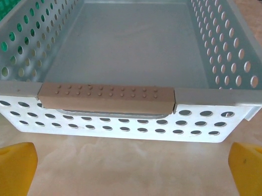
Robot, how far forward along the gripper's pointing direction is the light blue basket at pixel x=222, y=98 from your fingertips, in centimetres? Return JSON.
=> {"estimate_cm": 2.5}
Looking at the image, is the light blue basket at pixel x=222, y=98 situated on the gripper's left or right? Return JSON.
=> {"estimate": "right"}
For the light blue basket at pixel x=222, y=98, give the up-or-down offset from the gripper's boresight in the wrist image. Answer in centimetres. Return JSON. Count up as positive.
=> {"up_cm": 1.5}
